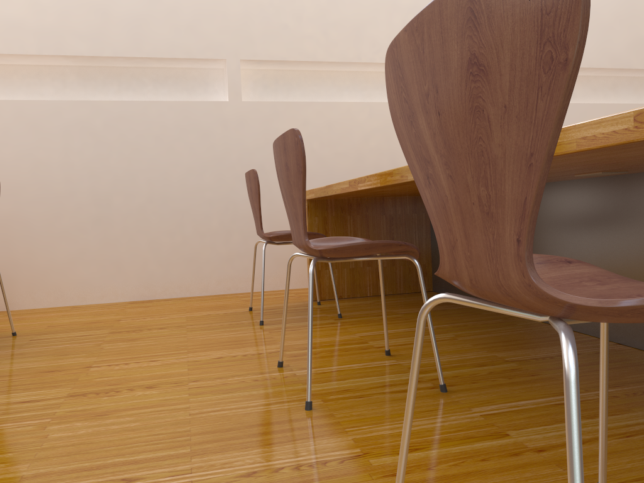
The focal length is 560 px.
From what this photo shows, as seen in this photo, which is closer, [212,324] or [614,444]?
[614,444]

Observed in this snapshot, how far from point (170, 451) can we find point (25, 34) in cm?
296

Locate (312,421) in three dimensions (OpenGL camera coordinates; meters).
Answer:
(-0.02, -0.41, -1.28)

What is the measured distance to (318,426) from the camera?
4.10ft

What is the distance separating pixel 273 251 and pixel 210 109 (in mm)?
972

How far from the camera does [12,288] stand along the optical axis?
3.23m

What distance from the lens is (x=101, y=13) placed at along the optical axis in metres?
3.29

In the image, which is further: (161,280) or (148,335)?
(161,280)

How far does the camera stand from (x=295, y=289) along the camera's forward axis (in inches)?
141

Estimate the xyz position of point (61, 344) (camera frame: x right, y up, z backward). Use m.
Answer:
(-1.04, -0.41, -2.23)

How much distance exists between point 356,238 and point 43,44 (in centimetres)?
252

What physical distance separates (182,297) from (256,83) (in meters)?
1.50

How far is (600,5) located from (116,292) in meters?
3.95

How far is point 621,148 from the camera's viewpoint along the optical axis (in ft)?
2.99

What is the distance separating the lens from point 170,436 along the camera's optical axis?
1.23m

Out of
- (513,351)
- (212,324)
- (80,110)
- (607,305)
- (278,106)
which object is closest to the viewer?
(607,305)

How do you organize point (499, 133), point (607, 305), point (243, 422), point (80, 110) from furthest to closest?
point (80, 110)
point (243, 422)
point (499, 133)
point (607, 305)

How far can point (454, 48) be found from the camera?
0.55 m

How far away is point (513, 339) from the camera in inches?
77.8

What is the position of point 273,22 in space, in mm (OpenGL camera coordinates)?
(-309, 1386, -3537)

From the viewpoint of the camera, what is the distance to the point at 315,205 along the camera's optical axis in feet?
10.0

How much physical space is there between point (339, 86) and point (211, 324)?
2092 mm

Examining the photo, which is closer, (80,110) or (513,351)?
(513,351)
